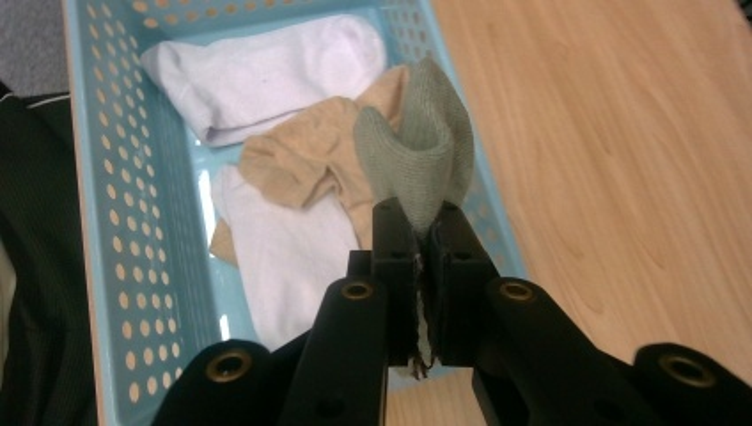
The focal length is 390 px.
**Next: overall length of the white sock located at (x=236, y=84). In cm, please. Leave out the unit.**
16.4

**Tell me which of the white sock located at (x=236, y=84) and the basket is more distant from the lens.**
white sock

